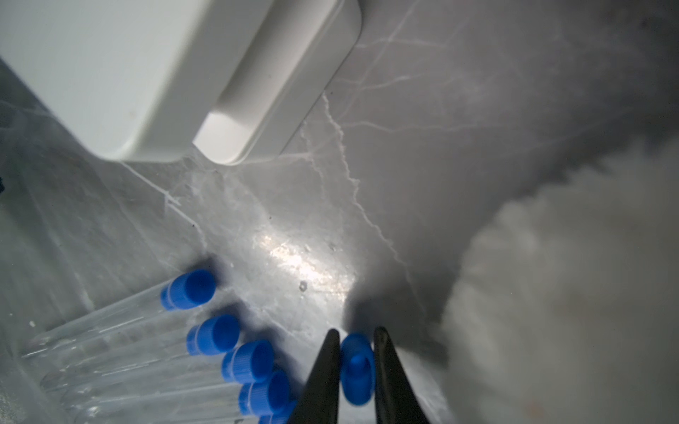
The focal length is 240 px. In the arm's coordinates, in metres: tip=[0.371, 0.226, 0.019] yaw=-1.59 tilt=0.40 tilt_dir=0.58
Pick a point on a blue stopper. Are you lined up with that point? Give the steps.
Blue stopper: pixel (357, 371)
Spot straight below the gripper: (351, 342)
Gap right in the image ≈ 0.003 m
Gap up in the image ≈ -0.009 m
Image right, in the arm's axes = (cos(yaw), sin(yaw)) = (cos(-1.59), sin(-1.59)) = (-0.019, -1.000)
Image up, in the arm's axes = (-sin(yaw), cos(yaw)) = (1.000, -0.019)
Move = gap right × image right + gap up × image up = 0.003 × (-0.019, -1.000) + (-0.009) × (1.000, -0.019) = (-0.009, -0.003) m
New position = tip + move = (0.371, 0.226) + (-0.009, -0.003) = (0.362, 0.223) m
Distance to move = √((-0.009)² + (-0.003)²) = 0.009 m
Lined up (within 0.02 m)? 0.009 < 0.02, so yes
